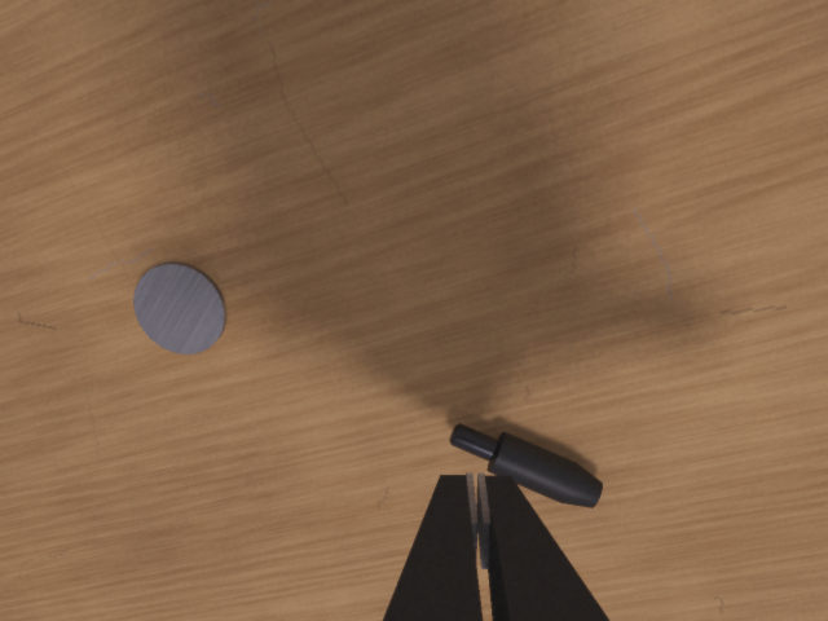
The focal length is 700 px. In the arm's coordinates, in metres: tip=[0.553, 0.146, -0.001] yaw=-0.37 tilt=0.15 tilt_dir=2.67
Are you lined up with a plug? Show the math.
Plug: at (531, 466)
Spot straight below the gripper: (481, 446)
Gap right in the image ≈ 0.011 m
Gap up in the image ≈ -0.003 m
Image right, in the arm's axes = (cos(yaw), sin(yaw)) = (cos(-0.37), sin(-0.37)) = (0.932, -0.362)
Image up, in the arm's axes = (-sin(yaw), cos(yaw)) = (0.362, 0.932)
Move = gap right × image right + gap up × image up = 0.011 × (0.932, -0.362) + (-0.003) × (0.362, 0.932) = (0.009, -0.007) m
New position = tip + move = (0.553, 0.146) + (0.009, -0.007) = (0.562, 0.139) m
Length of the move = √(0.009² + (-0.007)²) = 0.011 m
Lined up (within 0.02 m)? 0.011 < 0.02, so yes
